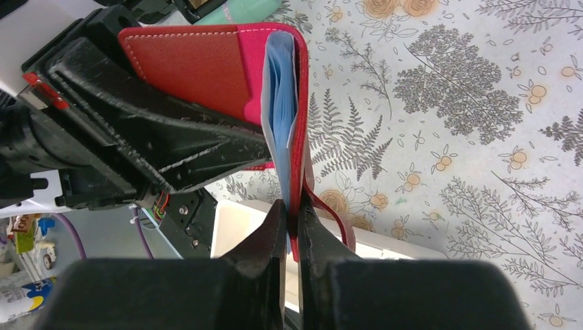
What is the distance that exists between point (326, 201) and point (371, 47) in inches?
7.29

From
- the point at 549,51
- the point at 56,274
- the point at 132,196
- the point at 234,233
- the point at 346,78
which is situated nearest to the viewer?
the point at 132,196

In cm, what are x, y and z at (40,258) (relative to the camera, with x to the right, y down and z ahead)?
(-62.7, 22.2, 72.6)

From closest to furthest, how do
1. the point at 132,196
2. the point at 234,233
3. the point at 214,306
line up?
the point at 214,306 → the point at 132,196 → the point at 234,233

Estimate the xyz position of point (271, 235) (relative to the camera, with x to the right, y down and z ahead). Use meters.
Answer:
(-0.007, 0.021, 0.094)

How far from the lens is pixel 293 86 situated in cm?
11.5

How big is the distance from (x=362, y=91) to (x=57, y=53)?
27.6 centimetres

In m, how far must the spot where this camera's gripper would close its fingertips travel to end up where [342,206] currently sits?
0.215

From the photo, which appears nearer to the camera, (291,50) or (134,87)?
(291,50)

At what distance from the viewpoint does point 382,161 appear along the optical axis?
0.330 meters

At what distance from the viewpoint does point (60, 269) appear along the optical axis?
0.688 metres

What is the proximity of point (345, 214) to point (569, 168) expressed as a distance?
0.210 metres

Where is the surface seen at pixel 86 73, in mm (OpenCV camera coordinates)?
(-95, -44, 135)

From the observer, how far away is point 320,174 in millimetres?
366

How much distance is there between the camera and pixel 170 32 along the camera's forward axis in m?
0.133

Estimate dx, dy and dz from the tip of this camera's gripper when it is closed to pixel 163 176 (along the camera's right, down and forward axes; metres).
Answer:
(-0.078, -0.013, 0.031)

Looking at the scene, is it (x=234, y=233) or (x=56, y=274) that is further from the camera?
(x=56, y=274)

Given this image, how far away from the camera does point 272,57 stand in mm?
114

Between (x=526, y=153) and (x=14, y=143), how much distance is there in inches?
15.52

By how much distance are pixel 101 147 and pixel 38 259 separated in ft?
2.671

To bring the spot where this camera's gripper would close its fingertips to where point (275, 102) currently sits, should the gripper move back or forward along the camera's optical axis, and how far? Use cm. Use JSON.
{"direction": "back", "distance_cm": 3.3}

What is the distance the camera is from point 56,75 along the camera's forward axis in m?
0.132

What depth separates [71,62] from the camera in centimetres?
13.2

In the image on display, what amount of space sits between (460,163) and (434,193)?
0.038m

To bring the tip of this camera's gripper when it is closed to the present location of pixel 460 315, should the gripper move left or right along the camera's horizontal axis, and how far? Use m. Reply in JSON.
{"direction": "right", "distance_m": 0.018}

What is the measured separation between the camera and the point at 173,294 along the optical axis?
3.1 centimetres

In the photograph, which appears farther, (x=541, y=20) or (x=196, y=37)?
(x=541, y=20)
